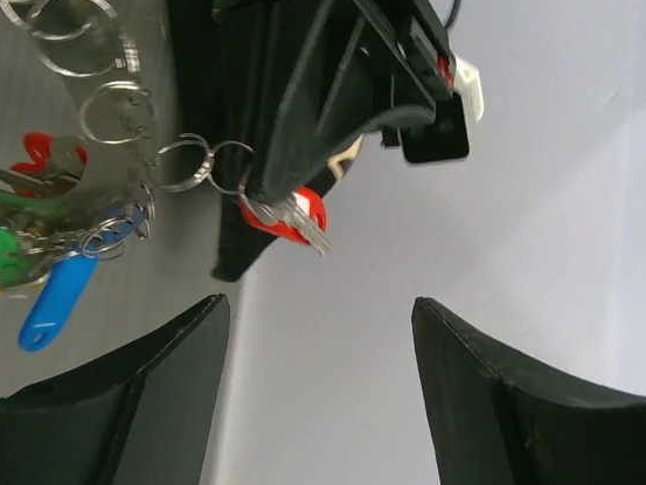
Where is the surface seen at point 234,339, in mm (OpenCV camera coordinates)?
(-148, 162, 764)

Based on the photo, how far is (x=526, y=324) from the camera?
67.8cm

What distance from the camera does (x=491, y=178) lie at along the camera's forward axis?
2.373 feet

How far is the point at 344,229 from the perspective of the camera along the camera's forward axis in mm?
772

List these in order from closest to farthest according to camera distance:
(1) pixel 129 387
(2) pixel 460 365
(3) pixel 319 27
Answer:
(1) pixel 129 387 → (2) pixel 460 365 → (3) pixel 319 27

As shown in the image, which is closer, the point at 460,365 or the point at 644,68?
the point at 460,365

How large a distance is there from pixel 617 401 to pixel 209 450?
75.6 cm

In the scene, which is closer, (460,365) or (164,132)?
(460,365)

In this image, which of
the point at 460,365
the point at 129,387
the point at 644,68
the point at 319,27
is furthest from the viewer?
the point at 644,68

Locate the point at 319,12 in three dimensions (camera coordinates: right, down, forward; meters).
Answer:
(-0.001, -0.075, 0.151)

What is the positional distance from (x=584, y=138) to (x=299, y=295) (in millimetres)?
509

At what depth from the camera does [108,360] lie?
9.2 cm

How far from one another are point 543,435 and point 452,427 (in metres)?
0.047

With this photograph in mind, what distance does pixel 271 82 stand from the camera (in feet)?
0.506

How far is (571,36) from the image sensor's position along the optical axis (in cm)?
72.1

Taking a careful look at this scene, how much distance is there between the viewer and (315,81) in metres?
0.164

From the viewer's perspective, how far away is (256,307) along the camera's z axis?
2.594 feet

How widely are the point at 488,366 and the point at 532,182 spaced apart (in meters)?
0.693

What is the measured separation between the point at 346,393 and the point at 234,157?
63.9 centimetres

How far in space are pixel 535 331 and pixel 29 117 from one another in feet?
2.189

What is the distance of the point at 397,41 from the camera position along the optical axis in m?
0.187

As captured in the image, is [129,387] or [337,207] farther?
[337,207]

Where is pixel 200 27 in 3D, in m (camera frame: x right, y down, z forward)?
(-0.130, -0.228, 0.489)
